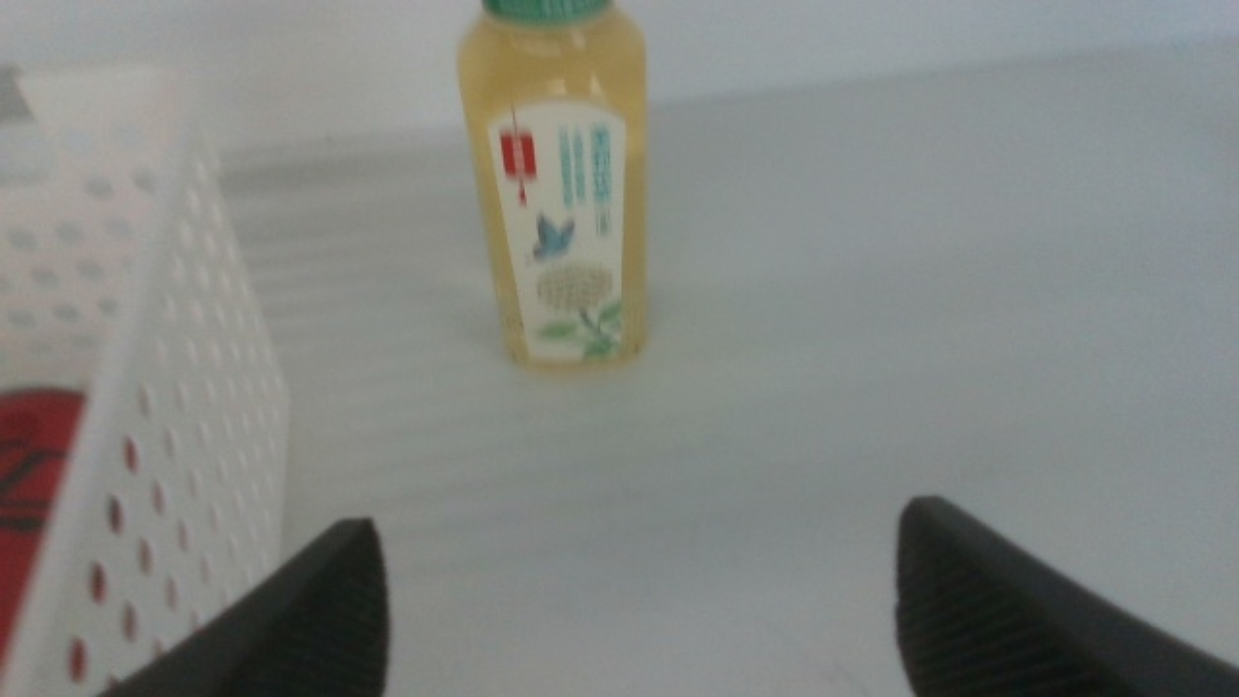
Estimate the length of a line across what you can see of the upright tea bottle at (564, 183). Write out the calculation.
True size ≈ 5.4 cm
Edges: (479, 186), (645, 182)
Apparent size = √((645 - 479)² + (186 - 182)²) = 166 px
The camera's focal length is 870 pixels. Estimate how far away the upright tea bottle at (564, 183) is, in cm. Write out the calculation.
Depth = focal length · true size / apparent size = 870 · 5.4 / 166 = 28.3 cm
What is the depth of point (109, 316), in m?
0.32
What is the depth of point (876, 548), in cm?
29.8
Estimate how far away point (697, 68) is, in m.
0.50
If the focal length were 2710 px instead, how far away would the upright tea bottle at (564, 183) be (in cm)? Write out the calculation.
Depth = focal length · true size / apparent size = 2710 · 5.4 / 166 = 88.2 cm
